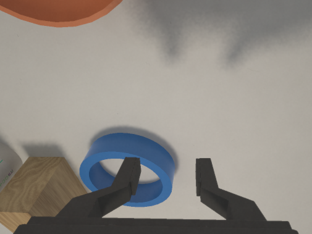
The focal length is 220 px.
Q: How far from the camera would you say the block at (36, 191) is?
A: About 23.7 centimeters from the camera.
Q: Report the depth value at the surface at (112, 25).
A: About 15.7 centimeters from the camera.
Q: Is the surface at (232, 174) or the surface at (137, 210) the nearer one?
A: Closer: the surface at (232, 174)
